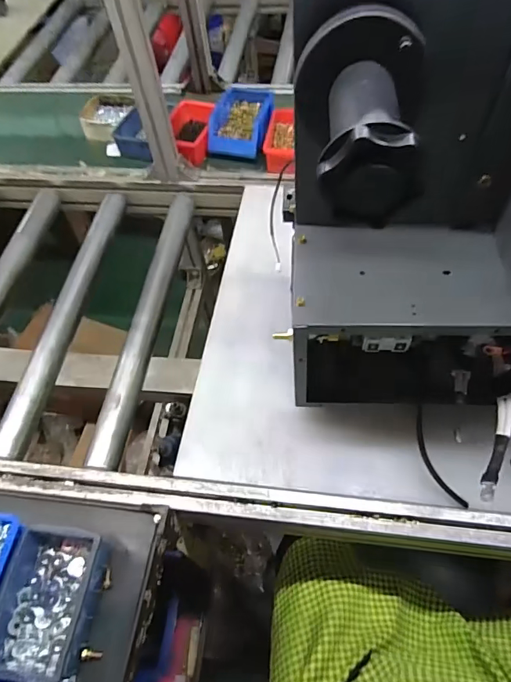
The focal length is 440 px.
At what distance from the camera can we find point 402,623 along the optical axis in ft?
1.943

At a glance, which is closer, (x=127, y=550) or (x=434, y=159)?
(x=434, y=159)

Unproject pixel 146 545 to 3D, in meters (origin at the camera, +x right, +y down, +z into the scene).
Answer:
(-0.131, 0.250, 0.512)

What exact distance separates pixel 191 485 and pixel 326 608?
0.863 ft

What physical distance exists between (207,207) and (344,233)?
1.883ft

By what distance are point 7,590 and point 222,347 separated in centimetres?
40.4

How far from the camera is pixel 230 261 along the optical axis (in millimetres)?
779

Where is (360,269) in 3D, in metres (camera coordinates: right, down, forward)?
(0.114, -0.074, 0.471)

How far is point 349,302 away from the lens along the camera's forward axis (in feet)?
1.485

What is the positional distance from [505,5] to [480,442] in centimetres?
44.5

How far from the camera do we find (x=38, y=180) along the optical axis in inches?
40.15

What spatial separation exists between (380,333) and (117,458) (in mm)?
421

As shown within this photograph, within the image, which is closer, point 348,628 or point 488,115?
point 488,115

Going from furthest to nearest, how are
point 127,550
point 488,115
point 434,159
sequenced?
point 127,550
point 434,159
point 488,115

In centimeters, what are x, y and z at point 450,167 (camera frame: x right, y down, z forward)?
(20.0, -17.5, 45.5)

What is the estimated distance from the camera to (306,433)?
0.588m

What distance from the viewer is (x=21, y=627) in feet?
1.514

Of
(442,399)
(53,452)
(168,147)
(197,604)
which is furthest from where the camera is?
(53,452)

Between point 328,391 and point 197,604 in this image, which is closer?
point 328,391

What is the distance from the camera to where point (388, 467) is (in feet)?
1.780

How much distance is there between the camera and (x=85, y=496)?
1.852 ft

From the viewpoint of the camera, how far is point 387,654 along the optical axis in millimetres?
537

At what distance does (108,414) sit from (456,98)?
0.579 metres
